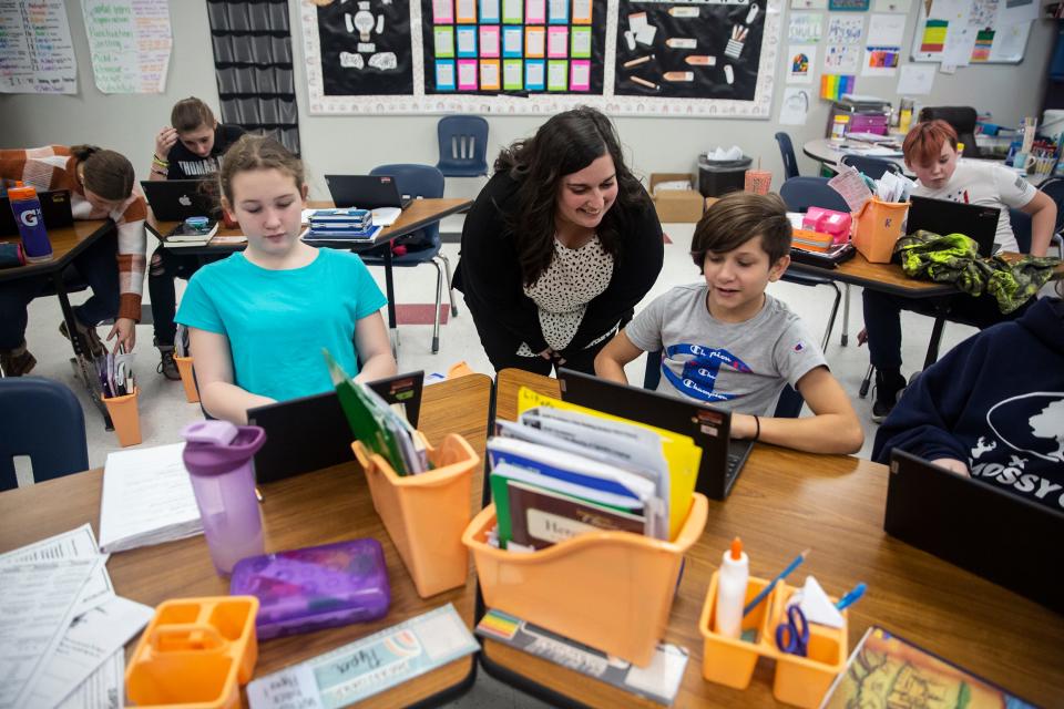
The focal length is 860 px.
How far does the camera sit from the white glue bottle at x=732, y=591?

978 mm

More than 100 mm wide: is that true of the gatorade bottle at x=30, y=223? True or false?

false

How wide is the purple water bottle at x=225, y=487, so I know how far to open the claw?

78 mm

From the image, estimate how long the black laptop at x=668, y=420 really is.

306 mm

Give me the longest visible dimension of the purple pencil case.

201 mm

